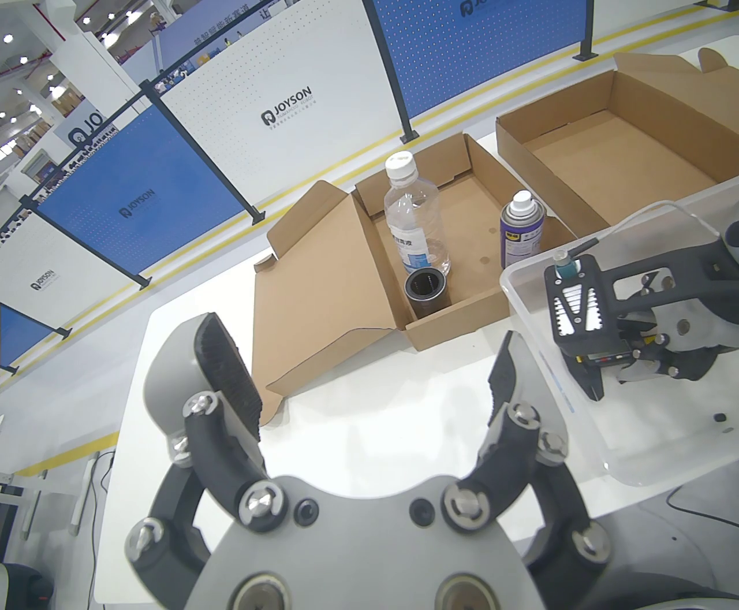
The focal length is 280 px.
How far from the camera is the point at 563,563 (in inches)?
2.26

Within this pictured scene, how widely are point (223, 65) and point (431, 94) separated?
1473mm

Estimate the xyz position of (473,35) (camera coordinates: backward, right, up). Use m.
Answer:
(-1.755, 0.751, 1.936)

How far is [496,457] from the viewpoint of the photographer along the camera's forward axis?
0.237 ft

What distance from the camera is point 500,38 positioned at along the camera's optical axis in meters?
1.783

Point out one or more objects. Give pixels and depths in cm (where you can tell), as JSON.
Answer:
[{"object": "metal spray can", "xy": [520, 230], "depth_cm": 29.4}, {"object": "clear plastic bottle", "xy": [416, 224]}]

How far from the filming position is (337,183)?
89.06 inches

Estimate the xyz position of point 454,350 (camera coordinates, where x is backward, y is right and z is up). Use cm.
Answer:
(-35.0, 11.4, -4.2)

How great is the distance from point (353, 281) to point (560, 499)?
34.9cm

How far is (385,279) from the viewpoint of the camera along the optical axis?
391 millimetres

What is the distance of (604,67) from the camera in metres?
1.686

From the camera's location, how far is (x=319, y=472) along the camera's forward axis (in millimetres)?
341

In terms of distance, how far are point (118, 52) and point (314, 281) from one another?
2.865 metres

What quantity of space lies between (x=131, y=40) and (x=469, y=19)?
2373mm

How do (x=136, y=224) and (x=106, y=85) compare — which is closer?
(x=106, y=85)

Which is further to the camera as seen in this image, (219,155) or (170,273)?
(170,273)

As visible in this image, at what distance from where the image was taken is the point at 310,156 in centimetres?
224.8

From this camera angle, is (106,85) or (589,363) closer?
(589,363)
